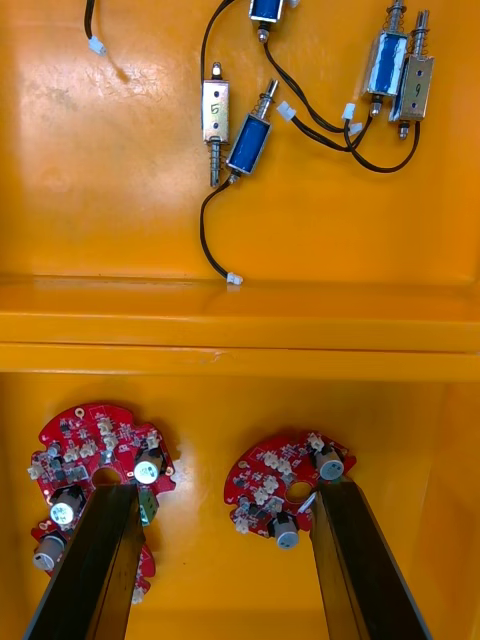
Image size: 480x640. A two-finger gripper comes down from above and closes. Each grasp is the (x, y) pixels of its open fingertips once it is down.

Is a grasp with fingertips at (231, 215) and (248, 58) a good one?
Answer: Yes

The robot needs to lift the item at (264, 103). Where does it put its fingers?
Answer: [[223, 210], [239, 62]]

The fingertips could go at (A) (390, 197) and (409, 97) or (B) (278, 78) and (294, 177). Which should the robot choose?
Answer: B

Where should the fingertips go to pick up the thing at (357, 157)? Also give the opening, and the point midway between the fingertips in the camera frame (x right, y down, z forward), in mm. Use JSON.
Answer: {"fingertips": [[335, 188], [355, 87]], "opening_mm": 53, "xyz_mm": [63, -94, 215]}

